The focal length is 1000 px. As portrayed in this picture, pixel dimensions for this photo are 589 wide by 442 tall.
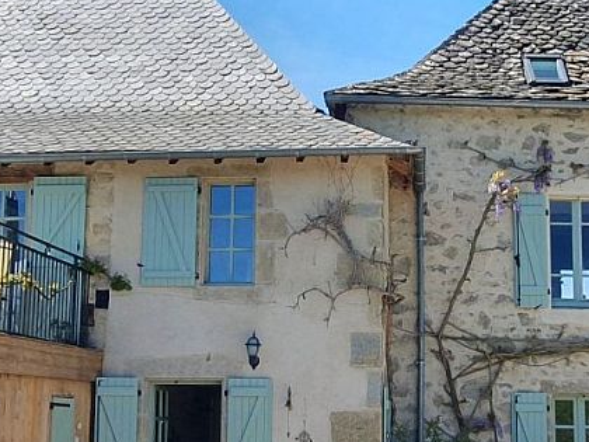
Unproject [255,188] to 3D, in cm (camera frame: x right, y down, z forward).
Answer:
(-38, -32, 992)

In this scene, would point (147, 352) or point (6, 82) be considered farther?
point (6, 82)

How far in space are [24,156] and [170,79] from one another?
235 centimetres

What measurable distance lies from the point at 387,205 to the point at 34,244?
11.4 ft

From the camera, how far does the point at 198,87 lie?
36.3 ft

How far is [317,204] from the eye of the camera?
973cm

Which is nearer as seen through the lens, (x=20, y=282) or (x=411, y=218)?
(x=20, y=282)

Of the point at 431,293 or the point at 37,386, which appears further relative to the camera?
the point at 431,293

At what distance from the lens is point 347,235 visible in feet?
31.5

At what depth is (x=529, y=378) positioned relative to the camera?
34.2 feet

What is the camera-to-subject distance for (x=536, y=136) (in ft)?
35.9

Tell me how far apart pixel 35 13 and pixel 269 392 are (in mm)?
6203

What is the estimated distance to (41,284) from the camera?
8.93 metres

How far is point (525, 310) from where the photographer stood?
10.5m

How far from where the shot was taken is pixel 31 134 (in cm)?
1009

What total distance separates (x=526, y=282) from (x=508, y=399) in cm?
125

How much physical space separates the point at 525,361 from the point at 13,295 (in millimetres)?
5240

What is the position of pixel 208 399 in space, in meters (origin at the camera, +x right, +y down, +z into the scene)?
(-1.20, 2.49, 14.04)

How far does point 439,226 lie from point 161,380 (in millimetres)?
3371

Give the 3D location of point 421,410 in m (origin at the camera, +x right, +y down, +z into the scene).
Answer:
(1.33, 1.98, 10.36)

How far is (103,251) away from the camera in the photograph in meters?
9.94
